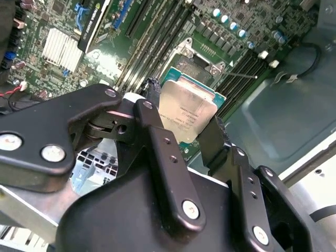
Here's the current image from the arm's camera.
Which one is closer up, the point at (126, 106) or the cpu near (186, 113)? That's the point at (126, 106).
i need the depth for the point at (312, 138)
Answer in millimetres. The camera is 182 mm from the point at (312, 138).
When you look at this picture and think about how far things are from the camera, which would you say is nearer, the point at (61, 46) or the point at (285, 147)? Should be the point at (285, 147).
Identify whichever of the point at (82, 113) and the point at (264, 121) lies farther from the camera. The point at (264, 121) sits farther back.
